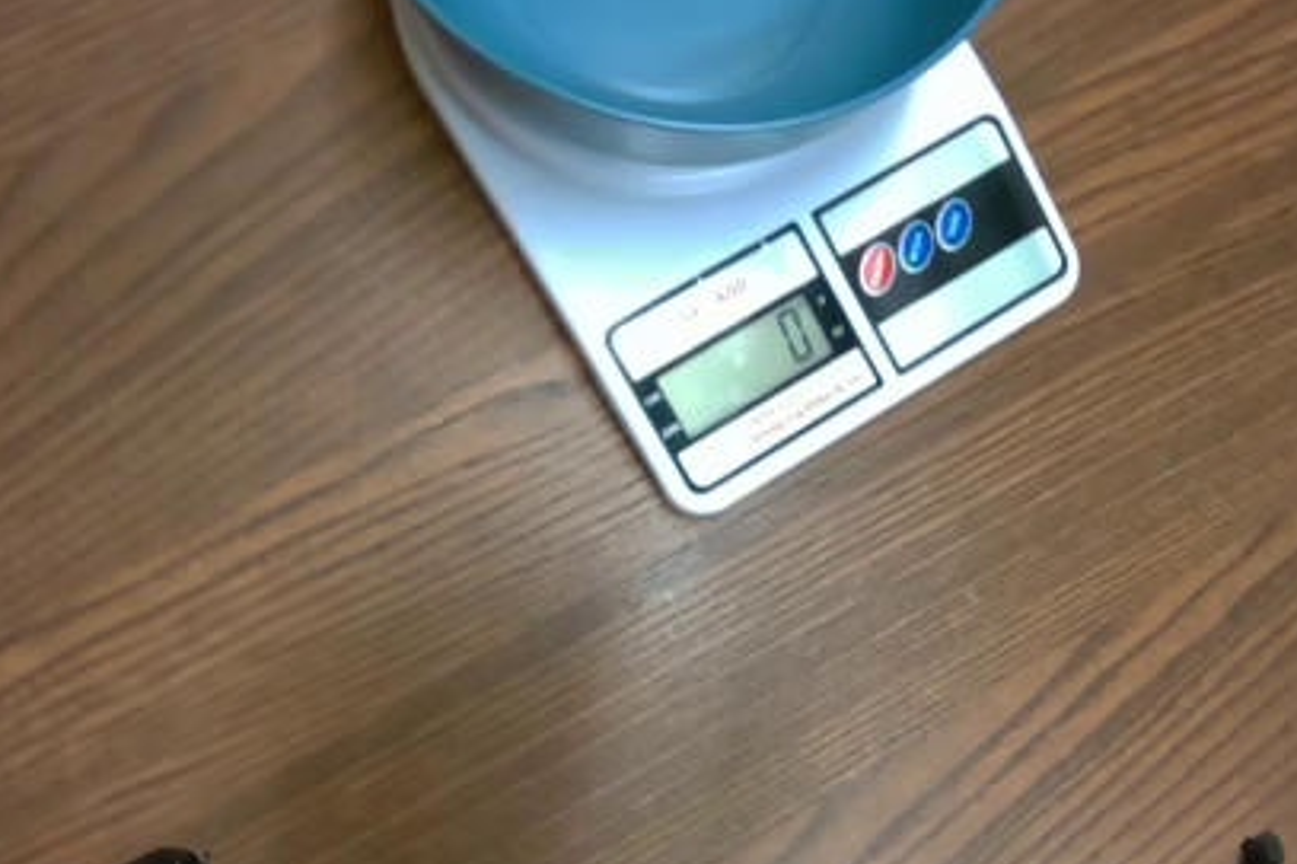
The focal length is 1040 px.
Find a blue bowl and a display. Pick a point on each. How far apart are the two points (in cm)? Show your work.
Blue bowl: at (756, 49), depth ≈ 30.8 cm
Display: at (769, 352), depth ≈ 30.9 cm
Difference in the image plane ≈ 9.0 cm
Depth difference = 30.9 − 30.8 = 0.1 cm
Total distance = √(difference in the image plane² + depth difference²) = √(9.0² + 0.1²) = 9.0 cm
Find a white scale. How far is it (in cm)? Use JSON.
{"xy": [782, 285], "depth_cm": 30.9}
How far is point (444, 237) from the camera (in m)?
0.31
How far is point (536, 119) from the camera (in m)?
0.27
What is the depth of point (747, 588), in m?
0.32
